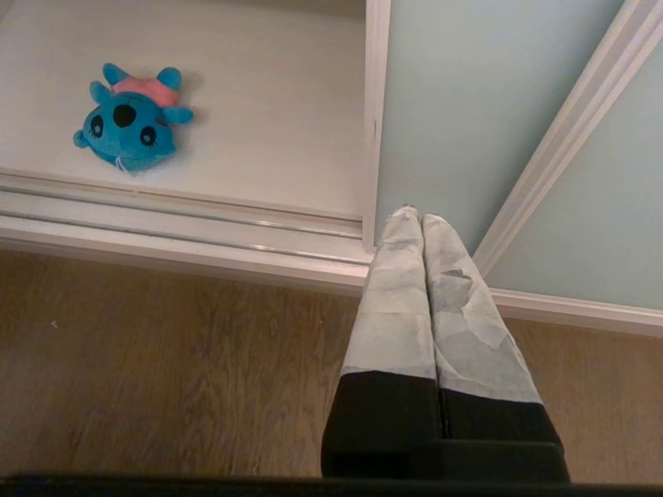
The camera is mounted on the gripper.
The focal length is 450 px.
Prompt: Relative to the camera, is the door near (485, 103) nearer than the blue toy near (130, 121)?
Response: yes

